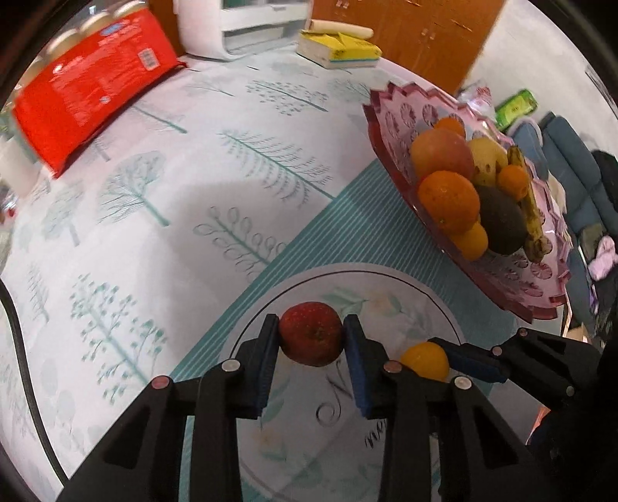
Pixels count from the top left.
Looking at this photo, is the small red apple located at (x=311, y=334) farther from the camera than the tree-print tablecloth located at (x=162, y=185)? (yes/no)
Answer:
No.
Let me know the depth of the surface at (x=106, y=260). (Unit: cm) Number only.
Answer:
15.1
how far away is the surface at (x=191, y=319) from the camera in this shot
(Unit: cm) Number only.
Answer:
14.8
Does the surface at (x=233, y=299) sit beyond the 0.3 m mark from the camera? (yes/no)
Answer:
No.
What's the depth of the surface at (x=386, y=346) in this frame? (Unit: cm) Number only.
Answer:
15.8
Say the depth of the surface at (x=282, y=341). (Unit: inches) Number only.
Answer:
4.2
